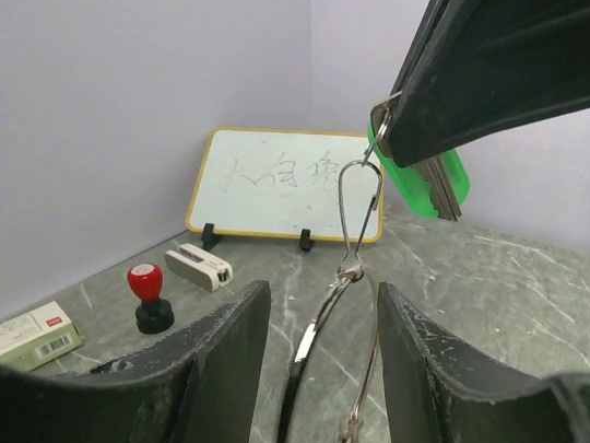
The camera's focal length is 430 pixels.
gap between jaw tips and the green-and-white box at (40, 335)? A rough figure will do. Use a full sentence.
The separation between the fingertips and the green-and-white box measures 42 cm.

